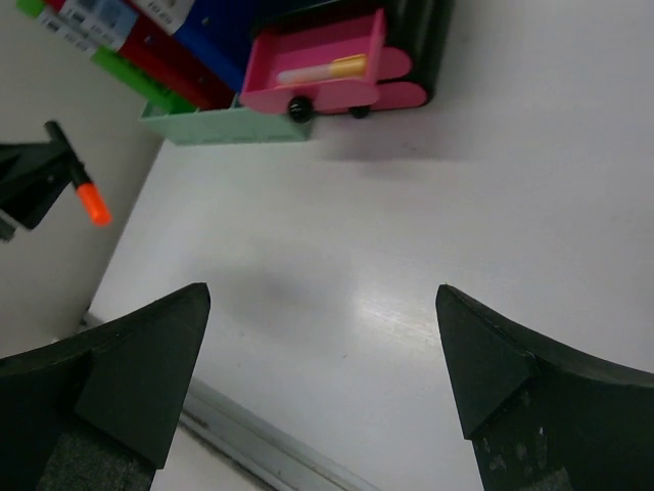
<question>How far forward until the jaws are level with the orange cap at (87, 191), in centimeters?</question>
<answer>That'd be 18.8 centimeters.</answer>
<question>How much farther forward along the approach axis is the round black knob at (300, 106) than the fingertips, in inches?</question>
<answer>12.0 inches ahead.</answer>
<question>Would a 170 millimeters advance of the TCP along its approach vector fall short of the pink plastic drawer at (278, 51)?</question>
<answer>Yep.</answer>
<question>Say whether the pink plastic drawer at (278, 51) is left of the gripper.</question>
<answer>Yep.</answer>
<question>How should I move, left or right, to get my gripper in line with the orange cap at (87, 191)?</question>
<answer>Going by the photo, left.</answer>
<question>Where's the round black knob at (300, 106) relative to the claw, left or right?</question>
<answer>Pretty sure it's left.</answer>
